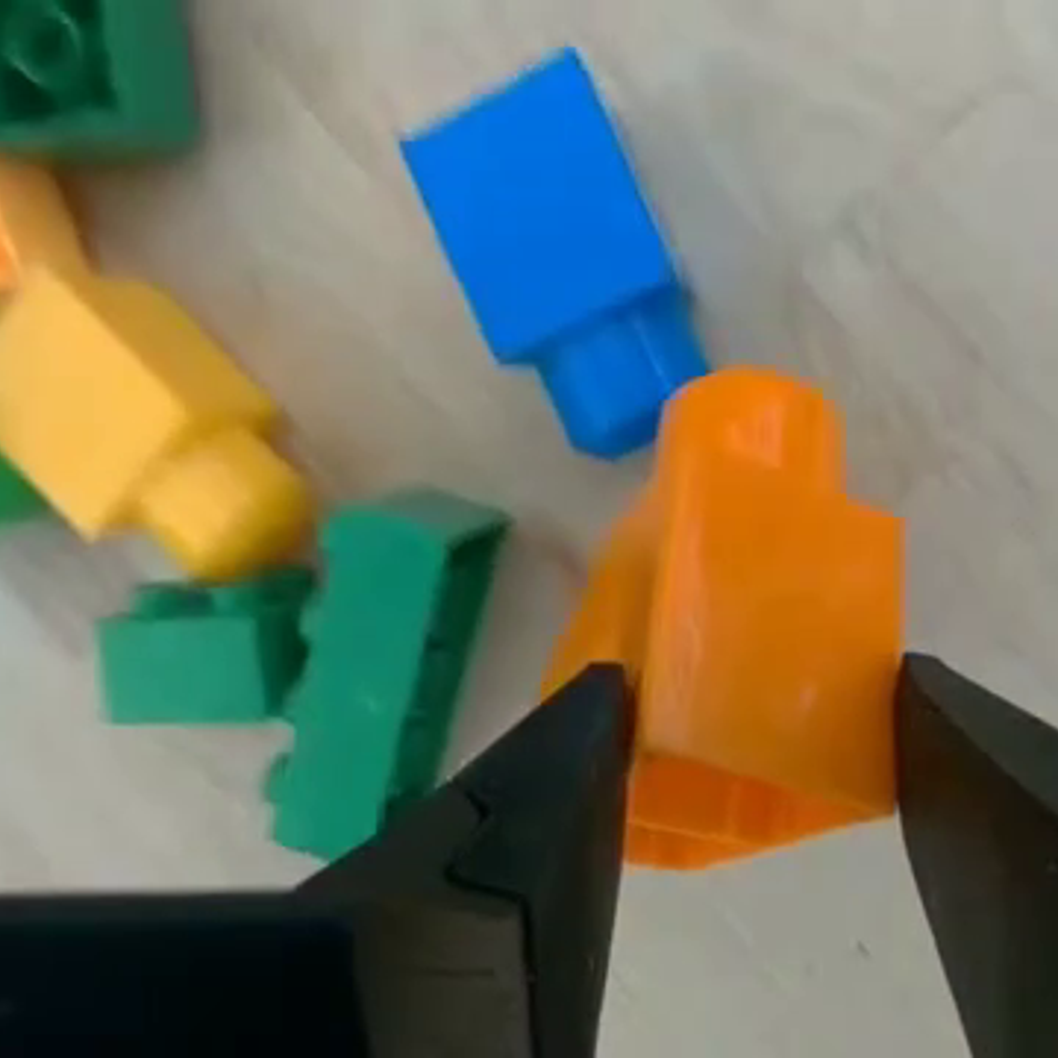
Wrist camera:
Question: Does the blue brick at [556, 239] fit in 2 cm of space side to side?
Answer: no

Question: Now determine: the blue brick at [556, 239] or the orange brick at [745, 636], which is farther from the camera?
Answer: Looks like the blue brick.

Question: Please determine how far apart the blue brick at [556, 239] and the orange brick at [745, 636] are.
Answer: About 8.1 cm.

